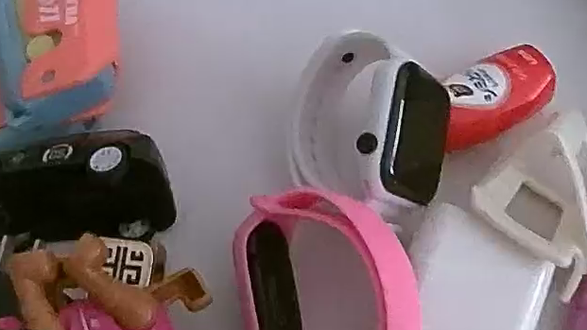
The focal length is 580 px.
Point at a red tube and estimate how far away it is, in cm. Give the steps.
Location: (500, 95)
Opposite edges: (476, 64), (511, 128)
Size in the image = sqrt((511 - 476)**2 + (128 - 64)**2) = 73 px
True size ~ 2.5 cm
Distance = focal length * true size / size in the image = 580 * 2.5 / 73 = 19.9 cm
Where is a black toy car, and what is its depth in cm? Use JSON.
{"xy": [65, 185], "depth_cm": 16.7}
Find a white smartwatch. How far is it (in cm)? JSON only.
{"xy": [372, 124], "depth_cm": 15.2}
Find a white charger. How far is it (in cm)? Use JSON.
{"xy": [481, 303], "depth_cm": 14.8}
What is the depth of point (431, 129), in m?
0.163
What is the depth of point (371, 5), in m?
0.230
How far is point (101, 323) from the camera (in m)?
0.136
